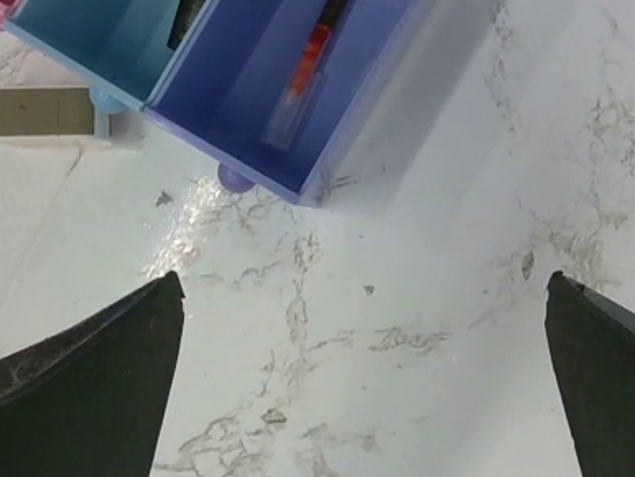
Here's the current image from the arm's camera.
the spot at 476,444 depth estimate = 32 cm
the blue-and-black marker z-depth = Not visible
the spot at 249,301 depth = 34 cm
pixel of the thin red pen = 333,15
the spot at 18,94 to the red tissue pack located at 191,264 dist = No red tissue pack in this image
